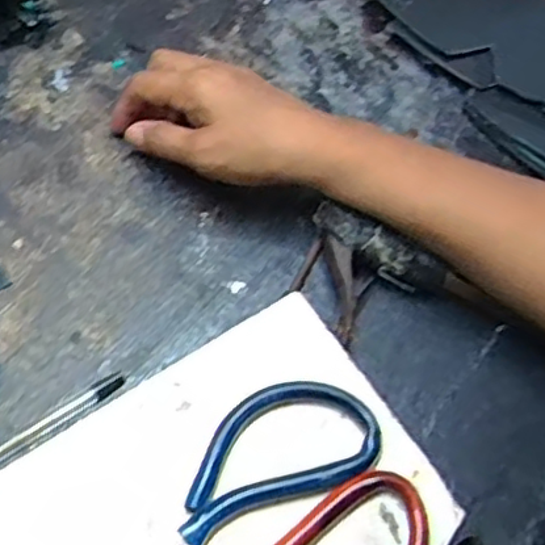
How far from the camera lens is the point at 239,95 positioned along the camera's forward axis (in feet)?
1.325

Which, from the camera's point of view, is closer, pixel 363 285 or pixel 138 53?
pixel 363 285

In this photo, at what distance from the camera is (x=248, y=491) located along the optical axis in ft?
1.155

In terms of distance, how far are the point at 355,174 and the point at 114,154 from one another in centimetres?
15.8

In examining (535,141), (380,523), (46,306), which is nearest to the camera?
(380,523)

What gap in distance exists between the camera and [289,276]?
1.431ft

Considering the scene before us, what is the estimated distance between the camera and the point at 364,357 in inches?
16.55

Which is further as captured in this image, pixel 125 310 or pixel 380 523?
pixel 125 310

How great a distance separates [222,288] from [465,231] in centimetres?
13.5

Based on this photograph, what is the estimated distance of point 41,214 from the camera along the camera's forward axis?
17.16 inches

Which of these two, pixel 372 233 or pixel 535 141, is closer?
pixel 372 233

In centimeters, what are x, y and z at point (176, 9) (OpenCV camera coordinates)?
(-6.9, -19.0, 51.6)

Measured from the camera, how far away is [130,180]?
17.78 inches

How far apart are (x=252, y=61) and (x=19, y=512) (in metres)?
0.315

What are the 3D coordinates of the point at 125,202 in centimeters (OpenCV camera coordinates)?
(-8.9, -4.2, 44.3)

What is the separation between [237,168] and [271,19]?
177 mm

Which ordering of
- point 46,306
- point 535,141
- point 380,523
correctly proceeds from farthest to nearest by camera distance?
1. point 535,141
2. point 46,306
3. point 380,523

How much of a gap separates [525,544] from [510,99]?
0.261m

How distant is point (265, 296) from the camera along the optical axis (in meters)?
0.427

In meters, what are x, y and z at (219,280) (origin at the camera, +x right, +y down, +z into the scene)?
(-0.031, 0.003, 0.430)

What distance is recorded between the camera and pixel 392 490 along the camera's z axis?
0.366 m

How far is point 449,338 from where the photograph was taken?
43.1 centimetres

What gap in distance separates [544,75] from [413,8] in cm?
9.7
